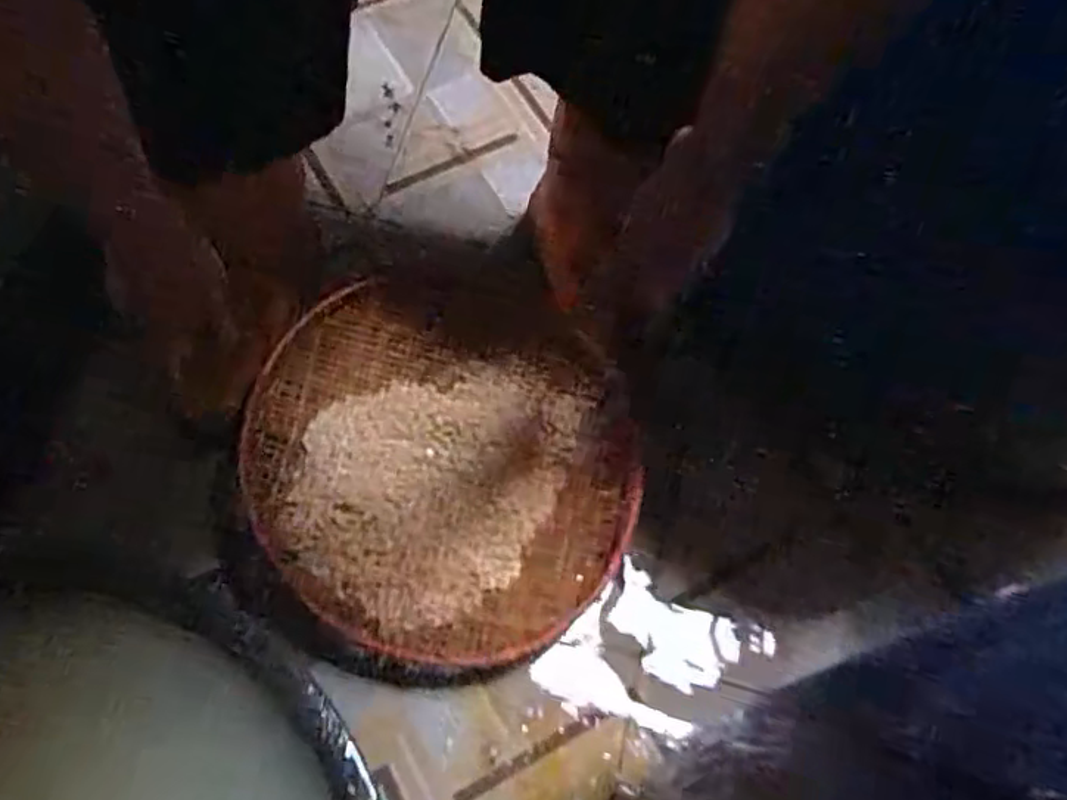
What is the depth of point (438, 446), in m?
0.798
